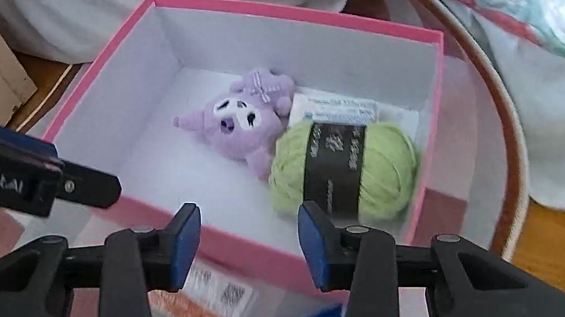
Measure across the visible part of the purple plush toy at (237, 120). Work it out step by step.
Physical span ≈ 9.5 cm
Edge pixels: (218, 152), (269, 71)
Span in pixels = √((269 - 218)² + (152 - 71)²) = 96 px
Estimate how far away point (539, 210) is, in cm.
31.4
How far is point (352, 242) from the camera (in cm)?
10.2
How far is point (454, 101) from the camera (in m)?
0.34
